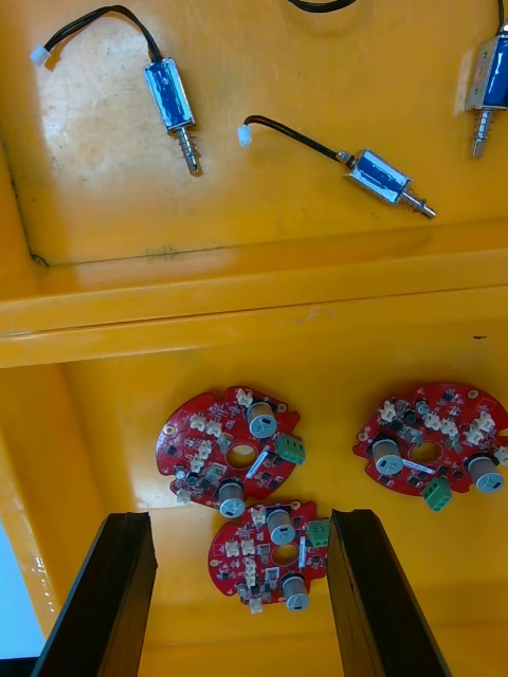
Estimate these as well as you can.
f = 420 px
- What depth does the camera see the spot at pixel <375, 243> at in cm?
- 20.9 cm
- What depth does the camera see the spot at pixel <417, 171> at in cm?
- 21.9 cm
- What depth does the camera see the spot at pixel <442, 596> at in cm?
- 31.3 cm
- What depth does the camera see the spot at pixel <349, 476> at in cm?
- 27.9 cm
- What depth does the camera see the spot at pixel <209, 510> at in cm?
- 28.9 cm
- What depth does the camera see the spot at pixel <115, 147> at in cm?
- 21.7 cm
